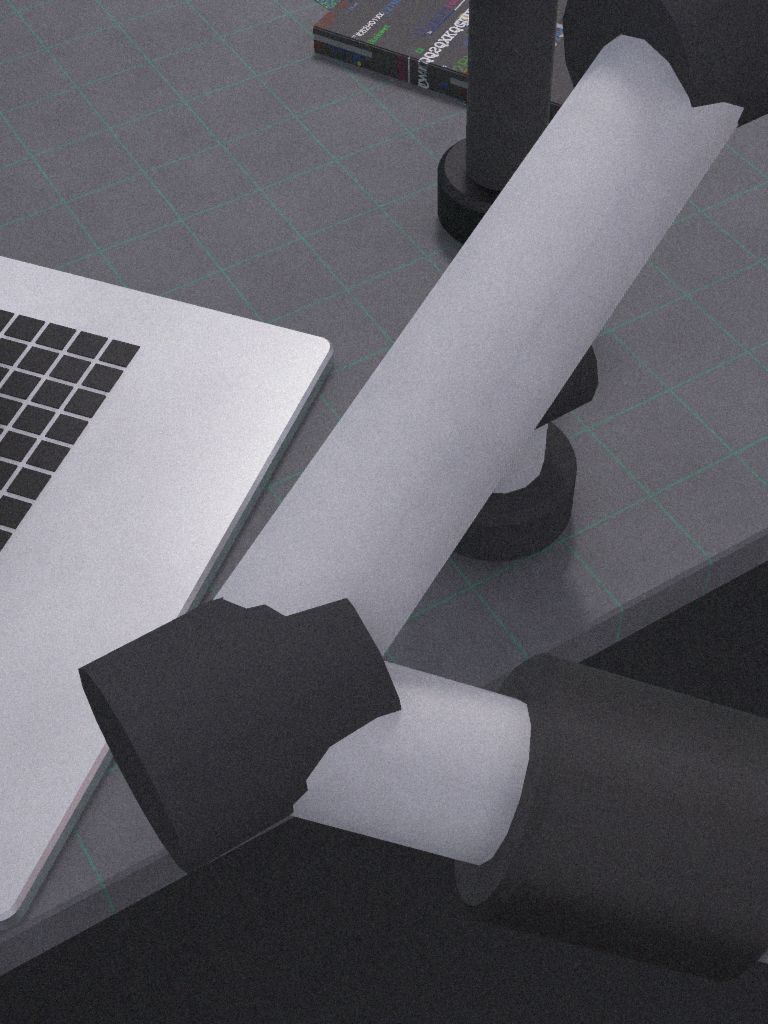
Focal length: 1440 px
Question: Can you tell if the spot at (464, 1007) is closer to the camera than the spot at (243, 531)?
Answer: no

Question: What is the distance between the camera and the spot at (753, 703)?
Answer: 1.62 metres

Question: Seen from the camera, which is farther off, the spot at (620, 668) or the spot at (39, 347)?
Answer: the spot at (620, 668)

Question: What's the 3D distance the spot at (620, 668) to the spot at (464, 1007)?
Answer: 0.44 metres

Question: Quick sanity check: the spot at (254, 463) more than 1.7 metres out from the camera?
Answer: no

